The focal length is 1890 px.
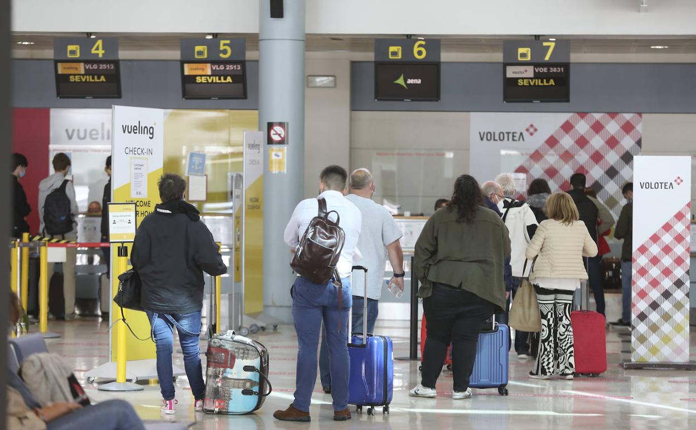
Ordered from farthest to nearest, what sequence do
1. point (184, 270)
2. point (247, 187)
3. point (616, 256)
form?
point (616, 256), point (247, 187), point (184, 270)

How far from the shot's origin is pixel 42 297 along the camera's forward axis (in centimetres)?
1753

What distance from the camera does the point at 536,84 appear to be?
2028 cm

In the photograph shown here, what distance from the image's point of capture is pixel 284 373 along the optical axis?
14.1 meters

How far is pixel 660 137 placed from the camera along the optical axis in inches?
984

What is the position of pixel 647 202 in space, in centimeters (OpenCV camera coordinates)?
(229, -9, 1447)

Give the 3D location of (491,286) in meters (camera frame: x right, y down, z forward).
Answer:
(0.87, 0.43, 11.43)

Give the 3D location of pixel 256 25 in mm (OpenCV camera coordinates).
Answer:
(-988, -2051, 20469)

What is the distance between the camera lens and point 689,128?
2497 centimetres

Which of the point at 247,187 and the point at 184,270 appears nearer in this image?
the point at 184,270

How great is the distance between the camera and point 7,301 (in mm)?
3539

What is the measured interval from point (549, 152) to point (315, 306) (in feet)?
50.1

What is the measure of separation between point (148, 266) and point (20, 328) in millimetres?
2993

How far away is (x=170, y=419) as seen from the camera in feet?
35.3

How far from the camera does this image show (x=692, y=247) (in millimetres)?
22484

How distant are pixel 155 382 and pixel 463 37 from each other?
8735 mm

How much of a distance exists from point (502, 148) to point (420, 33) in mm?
5198

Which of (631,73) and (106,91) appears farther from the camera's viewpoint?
(631,73)

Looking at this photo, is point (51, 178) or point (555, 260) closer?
point (555, 260)

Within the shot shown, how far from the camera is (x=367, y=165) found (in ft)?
83.4

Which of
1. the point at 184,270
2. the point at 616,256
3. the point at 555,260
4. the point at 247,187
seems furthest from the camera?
the point at 616,256

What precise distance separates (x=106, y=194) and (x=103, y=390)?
25.4 ft

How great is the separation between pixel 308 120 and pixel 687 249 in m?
11.1
